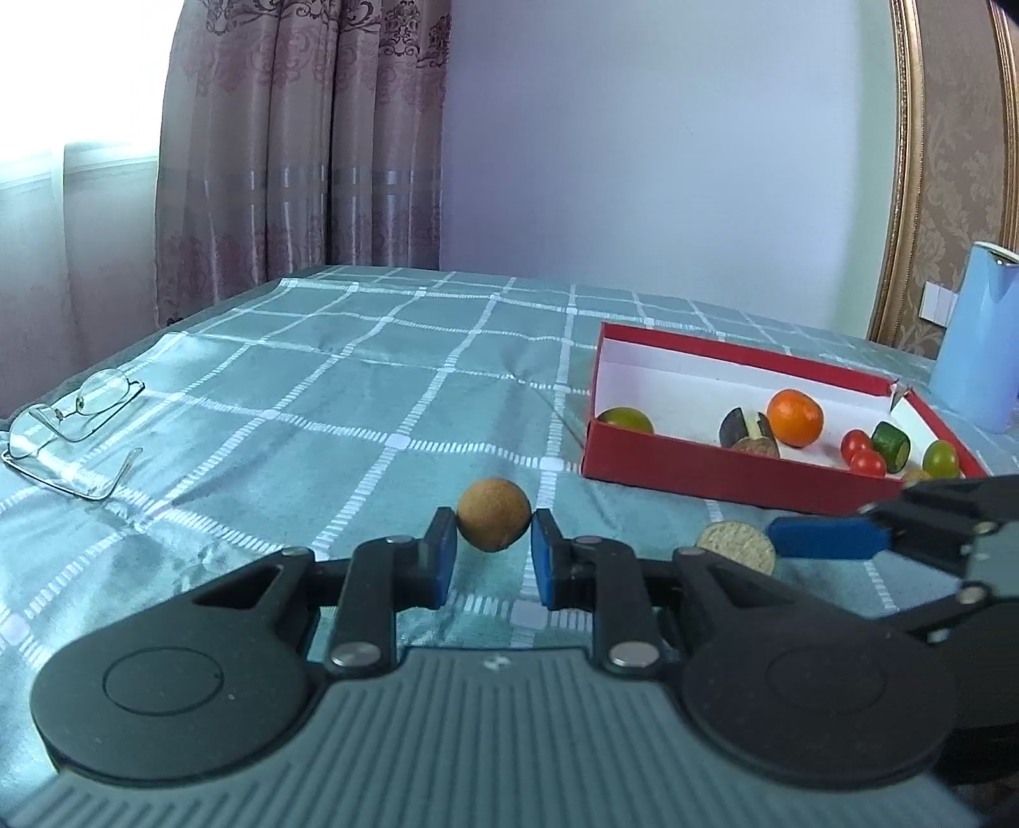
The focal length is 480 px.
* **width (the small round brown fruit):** 24 millimetres
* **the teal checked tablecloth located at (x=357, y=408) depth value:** 299 millimetres
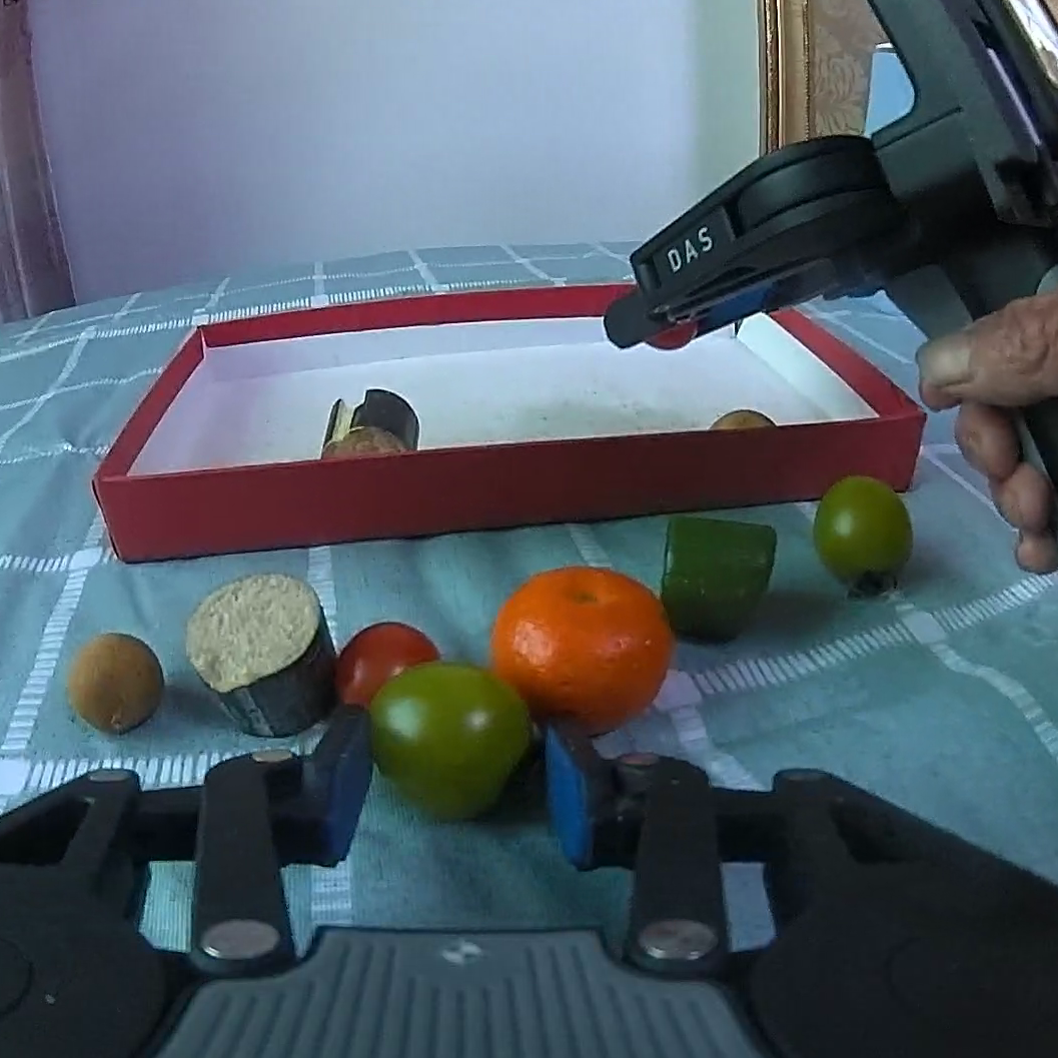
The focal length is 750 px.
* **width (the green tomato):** 33 millimetres
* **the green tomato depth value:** 147 millimetres
